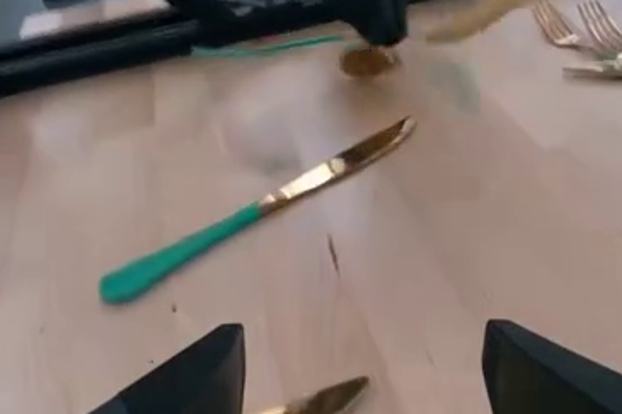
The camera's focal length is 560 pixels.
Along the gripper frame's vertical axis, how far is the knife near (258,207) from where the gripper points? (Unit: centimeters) down by 3.1
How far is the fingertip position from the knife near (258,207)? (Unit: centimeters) 23.3
